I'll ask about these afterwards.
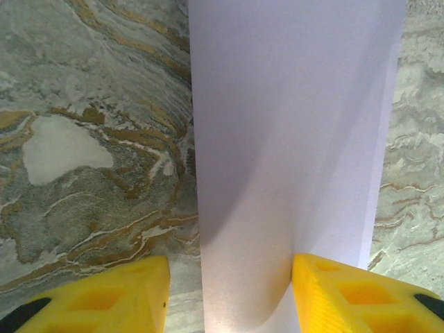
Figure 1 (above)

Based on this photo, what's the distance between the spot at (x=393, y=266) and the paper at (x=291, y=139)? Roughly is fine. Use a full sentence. The distance from the spot at (x=393, y=266) to the paper at (x=291, y=139) is 11 cm.
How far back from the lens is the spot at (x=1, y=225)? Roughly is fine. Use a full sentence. The spot at (x=1, y=225) lies at roughly 7 cm from the camera.
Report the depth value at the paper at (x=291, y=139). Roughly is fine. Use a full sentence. The z-distance from the camera to the paper at (x=291, y=139) is 10 cm.
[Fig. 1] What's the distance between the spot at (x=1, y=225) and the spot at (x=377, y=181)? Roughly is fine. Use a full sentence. The actual distance between the spot at (x=1, y=225) and the spot at (x=377, y=181) is close to 14 cm.
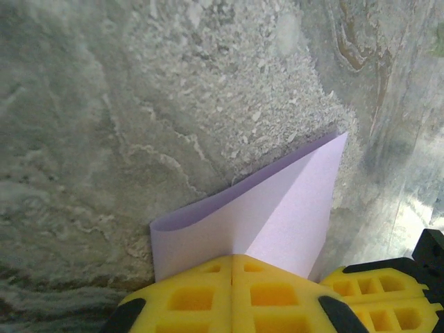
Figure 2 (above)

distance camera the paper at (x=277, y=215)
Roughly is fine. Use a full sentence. Relative to the camera, the paper at (x=277, y=215) sits at a depth of 11 cm.
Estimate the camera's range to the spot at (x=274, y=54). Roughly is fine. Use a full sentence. The spot at (x=274, y=54) sits 8 cm from the camera.
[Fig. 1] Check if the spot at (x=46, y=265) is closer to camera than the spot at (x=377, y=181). yep
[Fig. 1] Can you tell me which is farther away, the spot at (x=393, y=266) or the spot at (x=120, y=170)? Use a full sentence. Seen from the camera, of the spot at (x=393, y=266) and the spot at (x=120, y=170) the further one is the spot at (x=393, y=266).
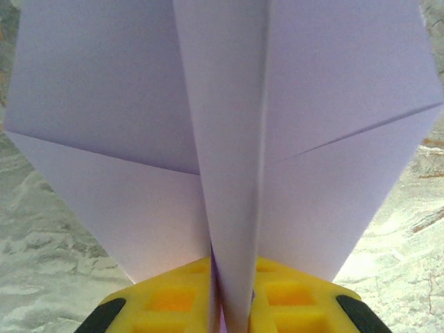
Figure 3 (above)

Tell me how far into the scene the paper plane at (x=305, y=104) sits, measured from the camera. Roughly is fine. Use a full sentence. The image puts the paper plane at (x=305, y=104) at a depth of 8 cm.
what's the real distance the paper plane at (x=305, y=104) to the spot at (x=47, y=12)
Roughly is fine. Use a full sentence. The actual distance between the paper plane at (x=305, y=104) and the spot at (x=47, y=12) is close to 7 cm.
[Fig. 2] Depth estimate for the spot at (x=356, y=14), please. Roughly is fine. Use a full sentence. Along the camera's viewing axis, the spot at (x=356, y=14) is 11 cm out.
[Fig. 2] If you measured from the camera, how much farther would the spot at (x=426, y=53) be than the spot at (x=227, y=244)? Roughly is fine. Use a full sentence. The additional distance from the camera to the spot at (x=426, y=53), beyond the spot at (x=227, y=244), is 10 cm.
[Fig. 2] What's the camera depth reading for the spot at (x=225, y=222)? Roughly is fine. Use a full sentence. Seen from the camera, the spot at (x=225, y=222) lies at a depth of 9 cm.
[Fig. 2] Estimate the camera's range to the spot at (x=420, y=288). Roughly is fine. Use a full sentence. The distance from the camera to the spot at (x=420, y=288) comes out to 13 cm.
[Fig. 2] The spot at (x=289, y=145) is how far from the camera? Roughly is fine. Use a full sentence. The spot at (x=289, y=145) is at a depth of 10 cm.
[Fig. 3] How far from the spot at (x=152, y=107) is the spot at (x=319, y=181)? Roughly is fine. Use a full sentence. The distance from the spot at (x=319, y=181) to the spot at (x=152, y=107) is 6 cm.
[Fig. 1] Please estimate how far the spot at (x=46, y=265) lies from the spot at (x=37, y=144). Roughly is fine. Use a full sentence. The spot at (x=46, y=265) and the spot at (x=37, y=144) sit about 4 cm from each other.
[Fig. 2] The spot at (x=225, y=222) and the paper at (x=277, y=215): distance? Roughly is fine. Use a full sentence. The direct distance between the spot at (x=225, y=222) and the paper at (x=277, y=215) works out to 3 cm.
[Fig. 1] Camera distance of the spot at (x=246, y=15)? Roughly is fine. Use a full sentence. The spot at (x=246, y=15) appears at a camera distance of 8 cm.
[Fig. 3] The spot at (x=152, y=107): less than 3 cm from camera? nope
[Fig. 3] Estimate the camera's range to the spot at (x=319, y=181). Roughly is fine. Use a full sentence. From the lens, the spot at (x=319, y=181) is about 9 cm away.
